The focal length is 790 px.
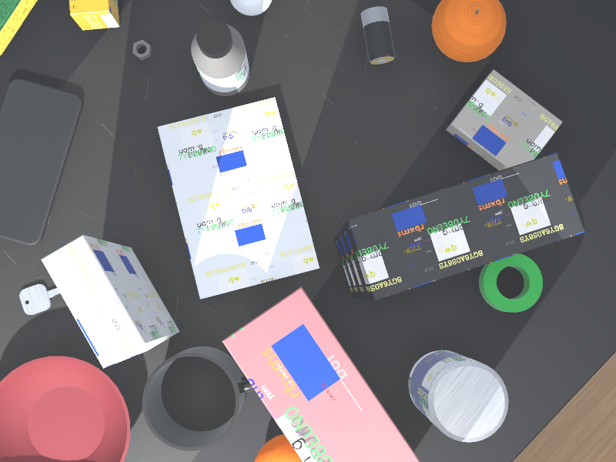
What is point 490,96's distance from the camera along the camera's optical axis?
75.7 centimetres

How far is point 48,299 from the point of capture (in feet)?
2.492

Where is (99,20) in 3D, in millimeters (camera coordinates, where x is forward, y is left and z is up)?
(761, 200, 203)

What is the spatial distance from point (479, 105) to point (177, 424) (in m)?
0.418

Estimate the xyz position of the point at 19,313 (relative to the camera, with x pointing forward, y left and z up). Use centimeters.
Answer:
(76.2, 27.8, -7.9)

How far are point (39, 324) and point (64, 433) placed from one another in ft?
0.347

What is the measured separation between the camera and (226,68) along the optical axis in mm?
701

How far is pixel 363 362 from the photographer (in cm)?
76.3

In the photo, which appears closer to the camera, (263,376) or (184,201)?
(263,376)

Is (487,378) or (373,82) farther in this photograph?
(373,82)

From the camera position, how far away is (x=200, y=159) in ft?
2.509

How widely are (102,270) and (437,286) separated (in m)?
0.332

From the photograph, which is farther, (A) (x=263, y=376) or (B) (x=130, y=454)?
(B) (x=130, y=454)

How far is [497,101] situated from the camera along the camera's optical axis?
75.7 cm

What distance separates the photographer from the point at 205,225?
29.92 inches

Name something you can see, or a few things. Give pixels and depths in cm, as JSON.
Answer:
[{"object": "mug", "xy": [194, 398], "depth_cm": 75.4}, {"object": "battery", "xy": [378, 35], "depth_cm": 76.1}, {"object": "book", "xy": [238, 198], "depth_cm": 76.2}]

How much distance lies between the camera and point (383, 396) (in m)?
0.761

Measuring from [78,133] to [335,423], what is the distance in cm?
44.5
